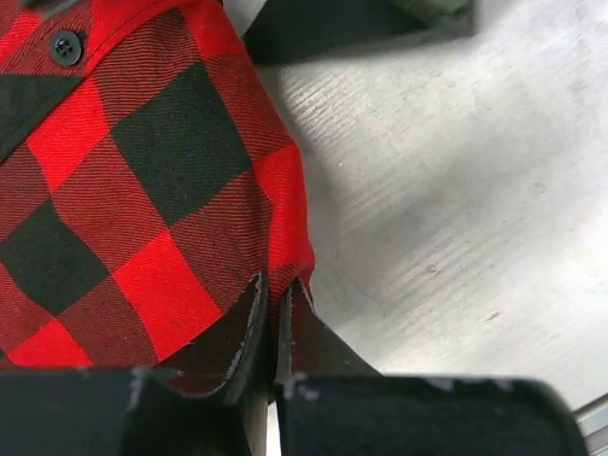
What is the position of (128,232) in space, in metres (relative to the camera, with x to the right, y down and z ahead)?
(-0.071, 0.002, 0.191)

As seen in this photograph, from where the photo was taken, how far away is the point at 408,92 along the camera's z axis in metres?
0.195

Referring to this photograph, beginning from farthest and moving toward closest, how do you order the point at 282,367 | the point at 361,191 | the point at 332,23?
the point at 361,191 > the point at 332,23 > the point at 282,367

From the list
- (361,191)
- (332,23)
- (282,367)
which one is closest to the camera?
(282,367)

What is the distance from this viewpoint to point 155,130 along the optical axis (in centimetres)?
18.3

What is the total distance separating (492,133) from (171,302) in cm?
14.8

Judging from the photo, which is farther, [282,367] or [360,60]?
[360,60]

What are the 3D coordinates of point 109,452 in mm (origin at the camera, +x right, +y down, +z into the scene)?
(-12, 14, 30)

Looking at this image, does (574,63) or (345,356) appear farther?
(574,63)

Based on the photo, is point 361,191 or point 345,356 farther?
point 361,191

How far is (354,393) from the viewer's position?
0.105 ft

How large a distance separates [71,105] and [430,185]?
14.9 cm

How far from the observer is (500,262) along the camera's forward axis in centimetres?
20.2

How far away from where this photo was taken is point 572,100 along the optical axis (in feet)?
0.622

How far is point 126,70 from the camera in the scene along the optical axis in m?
0.181

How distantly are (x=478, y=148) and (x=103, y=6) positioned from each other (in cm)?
15.8

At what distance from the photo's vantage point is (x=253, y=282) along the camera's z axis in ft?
0.435

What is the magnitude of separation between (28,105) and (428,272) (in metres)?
0.180

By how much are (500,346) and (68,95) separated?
20.9 cm

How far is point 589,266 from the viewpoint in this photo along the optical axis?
7.83 inches

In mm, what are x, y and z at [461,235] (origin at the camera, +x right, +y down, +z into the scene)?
(67, 3, 202)

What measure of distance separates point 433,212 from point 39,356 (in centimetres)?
18.3

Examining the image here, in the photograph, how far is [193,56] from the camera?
17.8 centimetres
